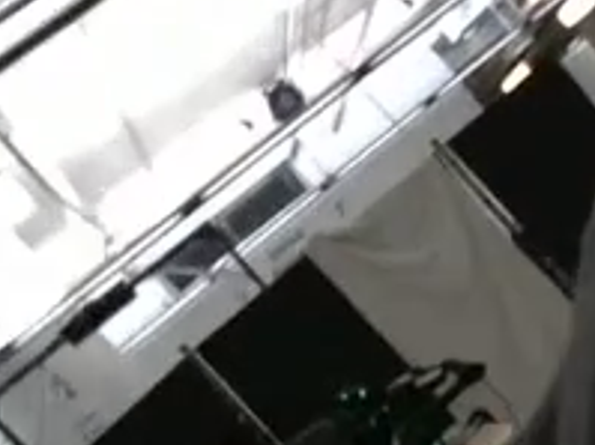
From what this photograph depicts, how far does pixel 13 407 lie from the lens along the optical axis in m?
3.788

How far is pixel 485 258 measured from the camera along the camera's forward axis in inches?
163.29

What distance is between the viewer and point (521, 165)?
418.4cm

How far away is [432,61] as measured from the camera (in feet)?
15.271

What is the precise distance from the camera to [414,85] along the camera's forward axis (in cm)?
464.9

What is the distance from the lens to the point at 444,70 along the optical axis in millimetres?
4631

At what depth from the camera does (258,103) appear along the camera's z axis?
4817 mm

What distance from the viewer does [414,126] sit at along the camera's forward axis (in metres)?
4.571
